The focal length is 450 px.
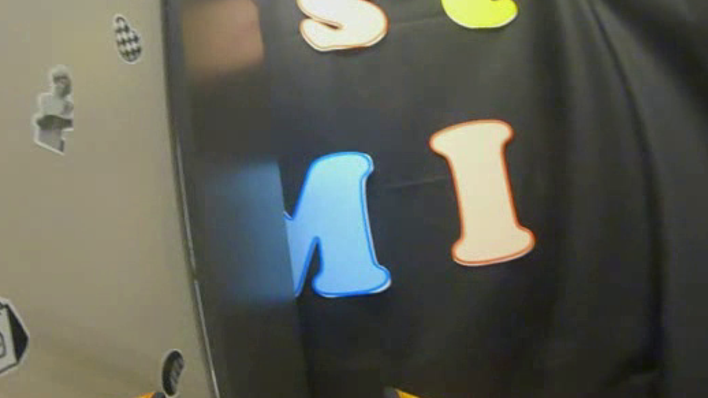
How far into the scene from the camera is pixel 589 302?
0.736 m

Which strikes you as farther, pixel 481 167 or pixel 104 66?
pixel 481 167

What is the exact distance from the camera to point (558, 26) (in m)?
0.798

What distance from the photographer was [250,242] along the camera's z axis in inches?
19.02

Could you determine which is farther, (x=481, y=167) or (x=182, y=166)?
(x=481, y=167)

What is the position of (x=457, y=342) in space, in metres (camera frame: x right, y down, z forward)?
(0.210, 0.310, 0.794)

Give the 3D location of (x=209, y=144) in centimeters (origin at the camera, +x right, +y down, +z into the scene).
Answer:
(-13.6, -6.0, 39.7)

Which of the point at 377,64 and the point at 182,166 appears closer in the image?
the point at 182,166

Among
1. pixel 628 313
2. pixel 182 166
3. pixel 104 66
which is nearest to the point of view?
pixel 104 66

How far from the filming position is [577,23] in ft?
2.521

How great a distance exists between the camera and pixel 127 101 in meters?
0.288

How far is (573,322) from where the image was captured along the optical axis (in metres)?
0.745

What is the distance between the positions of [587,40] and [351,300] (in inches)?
30.30

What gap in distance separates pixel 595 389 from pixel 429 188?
588 mm

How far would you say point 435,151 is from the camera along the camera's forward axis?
0.823 m

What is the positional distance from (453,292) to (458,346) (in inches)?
4.96

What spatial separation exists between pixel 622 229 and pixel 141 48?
82.2cm

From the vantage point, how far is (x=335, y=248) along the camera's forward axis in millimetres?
828

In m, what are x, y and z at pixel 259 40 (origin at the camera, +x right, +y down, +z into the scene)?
(-0.147, -0.299, 0.667)

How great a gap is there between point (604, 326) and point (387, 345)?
0.441 meters

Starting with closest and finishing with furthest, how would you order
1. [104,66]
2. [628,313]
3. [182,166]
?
[104,66]
[182,166]
[628,313]

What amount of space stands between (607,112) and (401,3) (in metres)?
0.498

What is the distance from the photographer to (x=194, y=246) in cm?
35.5
